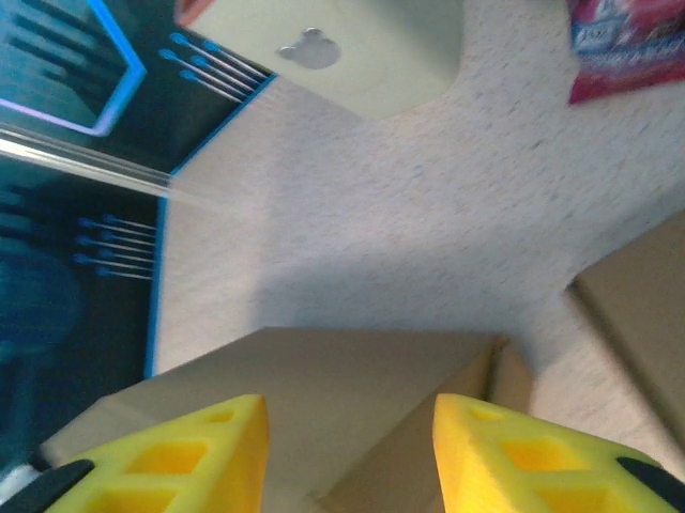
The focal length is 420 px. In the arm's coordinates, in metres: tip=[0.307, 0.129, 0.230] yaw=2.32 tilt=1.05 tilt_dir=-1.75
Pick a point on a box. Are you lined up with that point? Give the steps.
Box: pixel (353, 374)
Where the gripper would land if it went straight down: (628, 398)
Error right in the picture ≈ -0.123 m
Error up in the picture ≈ 0.016 m
Picture right, in the arm's axes = (cos(yaw), sin(yaw)) = (cos(2.32), sin(2.32)) = (-0.681, 0.732)
Picture up, in the arm's axes = (-sin(yaw), cos(yaw)) = (-0.732, -0.681)
Move = error right × picture right + error up × picture up = -0.123 × (-0.681, 0.732) + 0.016 × (-0.732, -0.681) = (0.072, -0.101) m
Target = tip + move = (0.307, 0.129) + (0.072, -0.101) = (0.379, 0.028) m
Length of the move = √(0.072² + (-0.101)²) = 0.124 m
Lined up (within 0.02 m)? 0.124 ≥ 0.02, so no
